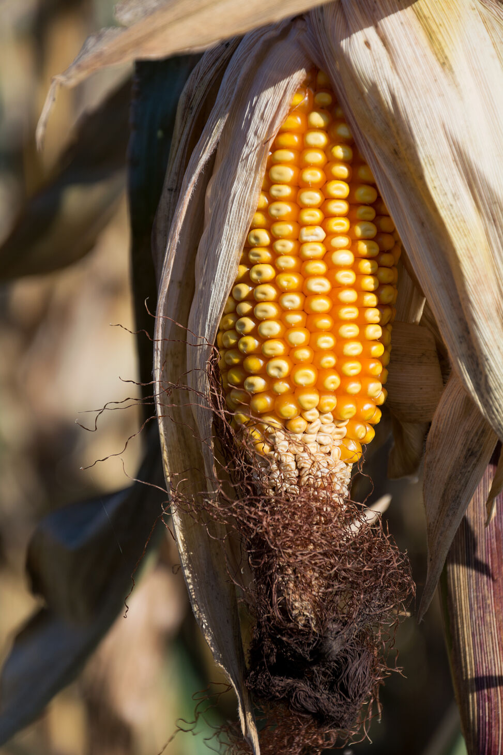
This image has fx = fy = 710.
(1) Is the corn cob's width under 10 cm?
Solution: yes
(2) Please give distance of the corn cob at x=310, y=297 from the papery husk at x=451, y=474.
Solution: around 6.9 cm
